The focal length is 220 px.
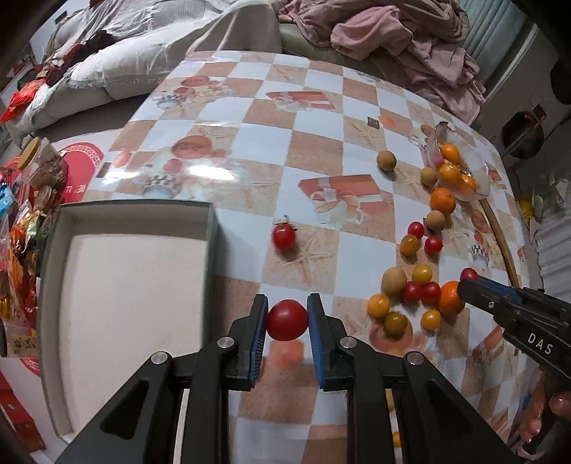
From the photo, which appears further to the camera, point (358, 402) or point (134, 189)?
point (134, 189)

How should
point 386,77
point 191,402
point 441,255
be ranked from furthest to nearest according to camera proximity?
point 386,77
point 441,255
point 191,402

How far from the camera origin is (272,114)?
0.261 meters

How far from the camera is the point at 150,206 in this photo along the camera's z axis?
0.576 feet

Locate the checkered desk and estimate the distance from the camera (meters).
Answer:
(321, 150), 0.247 meters

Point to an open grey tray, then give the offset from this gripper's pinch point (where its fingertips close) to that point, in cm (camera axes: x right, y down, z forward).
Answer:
(214,228), offset (-6.4, -4.8, 5.5)

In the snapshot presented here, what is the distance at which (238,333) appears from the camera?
0.089m

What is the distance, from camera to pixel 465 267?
0.222 m

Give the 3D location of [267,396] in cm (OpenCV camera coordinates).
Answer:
(-1.8, 13.2, 15.8)

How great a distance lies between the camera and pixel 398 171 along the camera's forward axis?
0.254 m

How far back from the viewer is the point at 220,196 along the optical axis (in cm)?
21.3

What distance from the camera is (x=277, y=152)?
0.781 feet

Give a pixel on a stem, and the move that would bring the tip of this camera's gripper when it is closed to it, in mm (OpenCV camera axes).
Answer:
(286,218), offset (-1, -59, 82)

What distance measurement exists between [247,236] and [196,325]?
0.093m

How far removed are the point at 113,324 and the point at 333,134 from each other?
0.336 meters

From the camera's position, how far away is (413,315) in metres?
0.195

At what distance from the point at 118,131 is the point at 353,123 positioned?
4.352ft

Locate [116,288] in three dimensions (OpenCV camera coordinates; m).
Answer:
(-0.168, 0.043, 0.165)

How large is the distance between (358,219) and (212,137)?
0.648 ft

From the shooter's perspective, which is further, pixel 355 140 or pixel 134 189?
pixel 355 140
